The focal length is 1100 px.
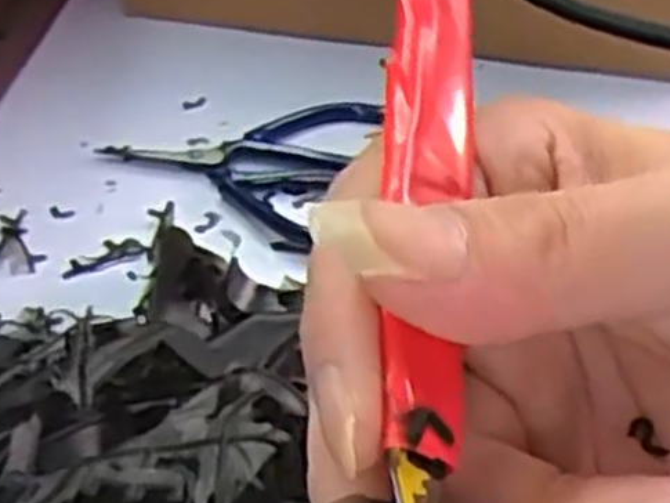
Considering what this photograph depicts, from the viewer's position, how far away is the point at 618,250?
0.137 m

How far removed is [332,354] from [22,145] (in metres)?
0.296

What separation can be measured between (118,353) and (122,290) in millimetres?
68

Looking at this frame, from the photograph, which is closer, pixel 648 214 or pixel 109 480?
pixel 648 214

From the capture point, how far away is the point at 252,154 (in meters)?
0.398

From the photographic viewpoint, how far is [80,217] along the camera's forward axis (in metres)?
0.381

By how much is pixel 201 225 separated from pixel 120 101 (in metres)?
0.081

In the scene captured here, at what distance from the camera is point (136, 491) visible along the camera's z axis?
0.216m

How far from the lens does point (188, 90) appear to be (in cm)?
43.3

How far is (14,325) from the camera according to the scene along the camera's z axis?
0.336 metres

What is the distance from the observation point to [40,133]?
0.408m

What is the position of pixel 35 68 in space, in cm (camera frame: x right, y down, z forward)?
(-11.7, -7.2, 43.9)

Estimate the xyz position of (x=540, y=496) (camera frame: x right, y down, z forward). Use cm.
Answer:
(2.7, 3.3, 14.8)

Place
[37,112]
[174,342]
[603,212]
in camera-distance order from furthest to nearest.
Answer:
1. [37,112]
2. [174,342]
3. [603,212]

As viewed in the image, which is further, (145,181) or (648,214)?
(145,181)

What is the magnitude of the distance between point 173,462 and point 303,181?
0.591 ft

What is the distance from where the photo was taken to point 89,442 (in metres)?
0.270

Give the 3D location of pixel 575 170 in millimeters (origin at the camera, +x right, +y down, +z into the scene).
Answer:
(37, -12, 167)

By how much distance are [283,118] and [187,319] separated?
0.408ft

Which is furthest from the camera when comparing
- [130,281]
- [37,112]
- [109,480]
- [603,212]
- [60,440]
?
[37,112]

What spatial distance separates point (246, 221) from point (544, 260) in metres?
0.252

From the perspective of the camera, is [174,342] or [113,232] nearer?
[174,342]

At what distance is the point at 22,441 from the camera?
0.267 meters
